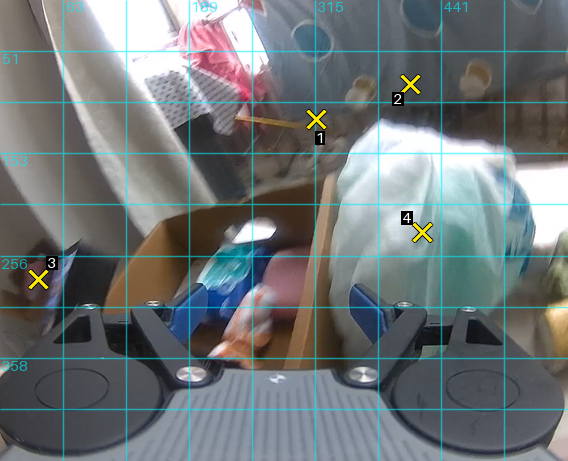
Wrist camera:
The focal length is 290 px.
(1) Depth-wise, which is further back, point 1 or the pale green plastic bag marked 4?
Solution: point 1
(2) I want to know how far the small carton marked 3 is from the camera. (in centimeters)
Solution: 73.3 cm
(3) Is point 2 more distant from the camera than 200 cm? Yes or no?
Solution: no
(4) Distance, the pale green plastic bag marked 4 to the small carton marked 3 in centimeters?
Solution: 111.5 cm
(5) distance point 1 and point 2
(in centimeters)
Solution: 59.6 cm
